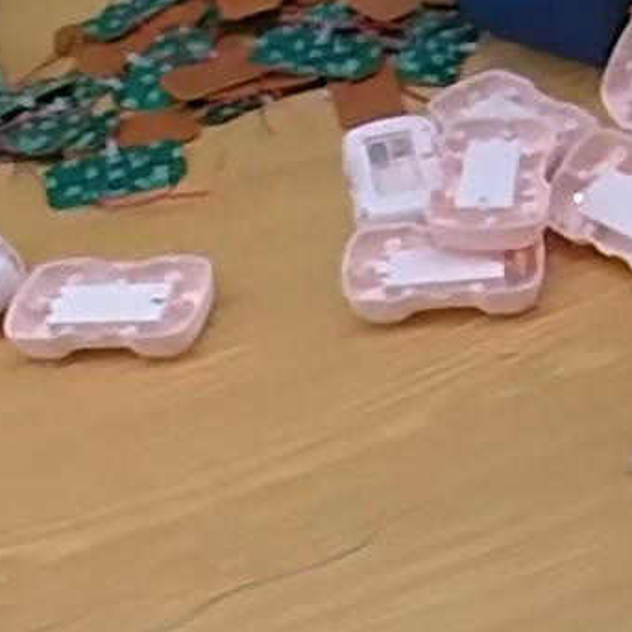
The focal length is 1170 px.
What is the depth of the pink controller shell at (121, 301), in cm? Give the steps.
Edges: (8, 308), (213, 306)
True size ≈ 9.1 cm
Size in pixels = √((213 − 8)² + (308 − 306)²) = 205 px
Depth = focal length × true size / size in pixels = 1170 × 9.1 / 205 = 51.9 cm
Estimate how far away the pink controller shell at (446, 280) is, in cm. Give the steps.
Edges: (340, 276), (546, 261)
True size ≈ 9.1 cm
Size in pixels = √((546 − 340)² + (276 − 261)²) = 207 px
Depth = focal length × true size / size in pixels = 1170 × 9.1 / 207 = 51.4 cm
